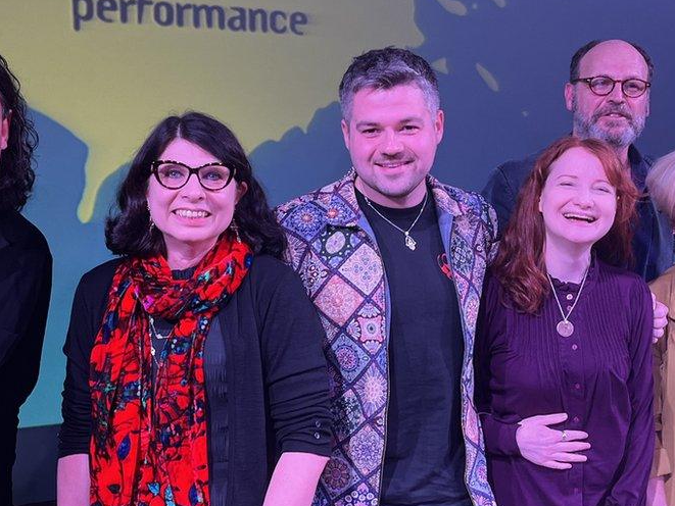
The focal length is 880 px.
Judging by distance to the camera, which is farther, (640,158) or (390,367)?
(640,158)

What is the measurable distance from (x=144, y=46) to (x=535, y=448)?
2.34 meters

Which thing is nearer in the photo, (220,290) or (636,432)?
(220,290)

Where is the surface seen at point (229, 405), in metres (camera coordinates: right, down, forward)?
(-0.23, 0.32, 1.86)

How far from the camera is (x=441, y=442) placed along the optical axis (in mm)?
2183

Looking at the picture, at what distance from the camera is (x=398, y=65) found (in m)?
2.26

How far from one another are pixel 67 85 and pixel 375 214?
177cm

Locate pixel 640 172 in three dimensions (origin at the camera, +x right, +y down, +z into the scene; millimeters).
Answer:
(1138, -301, 3291)

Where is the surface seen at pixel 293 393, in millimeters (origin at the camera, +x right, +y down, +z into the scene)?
(-94, 301, 1876)

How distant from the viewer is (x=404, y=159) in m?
2.23

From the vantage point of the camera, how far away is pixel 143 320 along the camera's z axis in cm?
191

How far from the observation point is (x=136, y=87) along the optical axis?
3611mm

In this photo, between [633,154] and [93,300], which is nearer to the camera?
[93,300]

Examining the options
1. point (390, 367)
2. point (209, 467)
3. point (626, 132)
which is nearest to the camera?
point (209, 467)

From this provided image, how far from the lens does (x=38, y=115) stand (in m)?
3.46

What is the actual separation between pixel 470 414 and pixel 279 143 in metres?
1.97

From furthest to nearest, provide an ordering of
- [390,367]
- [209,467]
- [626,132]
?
[626,132] → [390,367] → [209,467]

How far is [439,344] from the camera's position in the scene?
2.22m

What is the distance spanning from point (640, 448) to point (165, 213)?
52.9 inches

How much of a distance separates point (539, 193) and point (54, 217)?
79.6 inches

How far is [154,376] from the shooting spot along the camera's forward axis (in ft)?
6.18

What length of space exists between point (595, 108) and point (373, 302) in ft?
5.40

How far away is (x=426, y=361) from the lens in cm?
220
